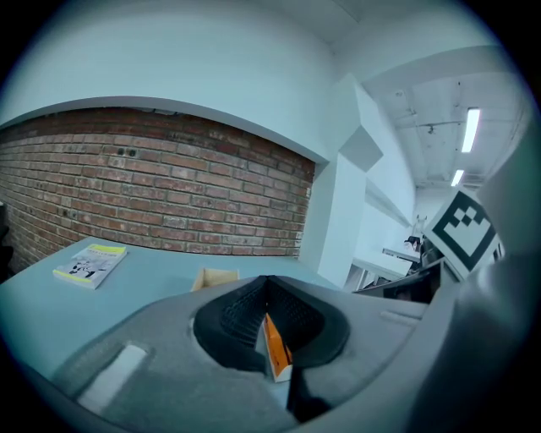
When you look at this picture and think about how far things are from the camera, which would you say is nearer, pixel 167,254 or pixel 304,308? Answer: pixel 304,308
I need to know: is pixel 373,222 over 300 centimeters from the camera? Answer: no
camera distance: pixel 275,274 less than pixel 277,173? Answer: yes
